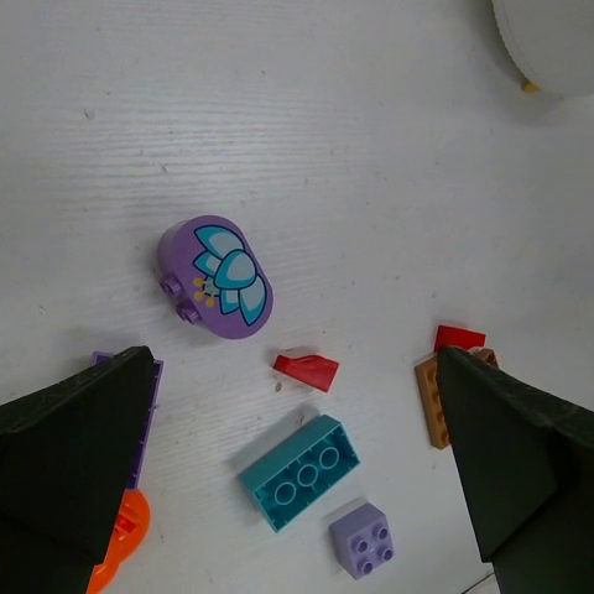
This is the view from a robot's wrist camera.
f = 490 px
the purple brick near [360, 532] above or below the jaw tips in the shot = Below.
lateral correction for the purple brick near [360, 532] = Right.
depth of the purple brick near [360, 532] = 30.0 centimeters.
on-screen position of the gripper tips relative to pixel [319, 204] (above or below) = Below.
